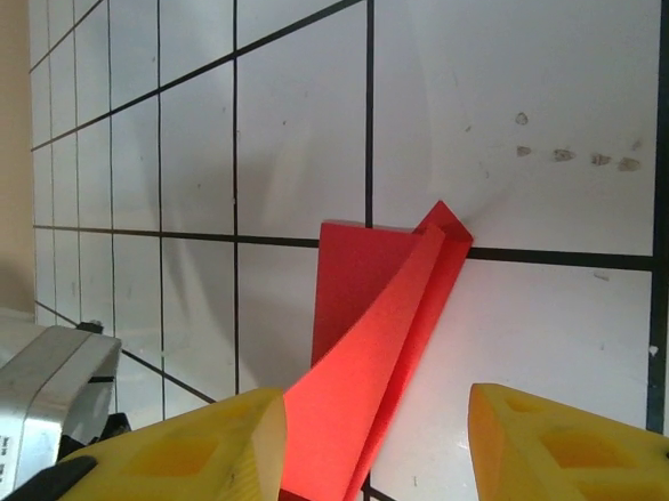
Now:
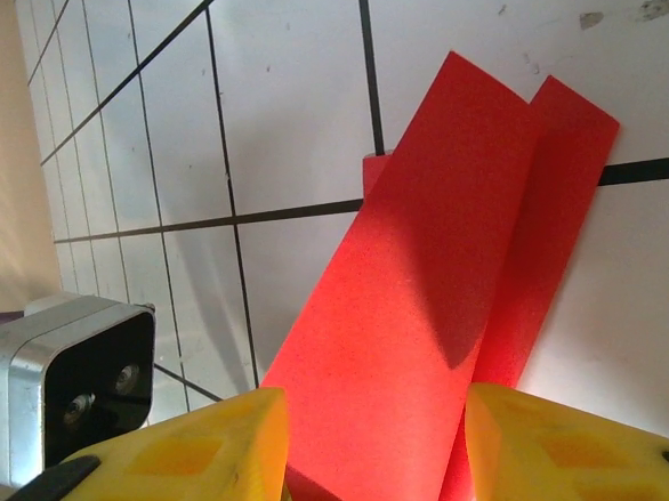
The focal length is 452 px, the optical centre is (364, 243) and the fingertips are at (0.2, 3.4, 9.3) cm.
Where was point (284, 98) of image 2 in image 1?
[295, 150]
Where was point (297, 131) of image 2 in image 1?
[302, 178]
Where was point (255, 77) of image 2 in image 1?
[271, 125]
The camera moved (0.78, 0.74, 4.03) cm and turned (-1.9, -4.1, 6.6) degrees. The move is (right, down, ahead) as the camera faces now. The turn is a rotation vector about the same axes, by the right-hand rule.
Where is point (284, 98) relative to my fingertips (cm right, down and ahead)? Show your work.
Same point in image 1: (295, 150)
Lens distortion: small
Without the rotation = (295, 150) rotated by (1.9, 4.1, -6.6) degrees = (316, 142)
Parallax in y = 142 - 98 = 44 px
Pixels from centre = 142 - 243 = -101 px
Depth = (focal length × move down - pixels from centre × move ahead) / parallax = (452 × 0.74 - (-101) × 4.03) / 44 = (334.48 - (-407.03)) / 44 = 741.51 / 44 = 16.9 cm
Right of the camera = (x - centre x) × depth / focal length = (284 - 364) × 16.9 / 452 = -3.0 cm
Down from the camera = (y - centre y) × depth / focal length = (98 - 243) × 16.9 / 452 = -5.4 cm
Offset = (right, down, depth) - fingertips = (-3.0, -5.4, 16.9) - (0.2, 3.4, 9.3) = (-3.2, -8.8, 7.6) cm
Is that point where the fingertips would close? no
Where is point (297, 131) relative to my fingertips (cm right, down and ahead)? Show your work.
Same point in image 1: (302, 178)
Lens distortion: small
Without the rotation = (302, 178) rotated by (1.9, 4.1, -6.6) degrees = (327, 169)
Parallax in y = 169 - 131 = 38 px
Pixels from centre = 169 - 243 = -74 px
Depth = (focal length × move down - pixels from centre × move ahead) / parallax = (452 × 0.74 - (-74) × 4.03) / 38 = (334.48 - (-298.22)) / 38 = 632.7 / 38 = 16.7 cm
Right of the camera = (x - centre x) × depth / focal length = (297 - 364) × 16.7 / 452 = -2.5 cm
Down from the camera = (y - centre y) × depth / focal length = (131 - 243) × 16.7 / 452 = -4.1 cm
Offset = (right, down, depth) - fingertips = (-2.5, -4.1, 16.7) - (0.2, 3.4, 9.3) = (-2.7, -7.5, 7.4) cm
Is that point where the fingertips would close? no
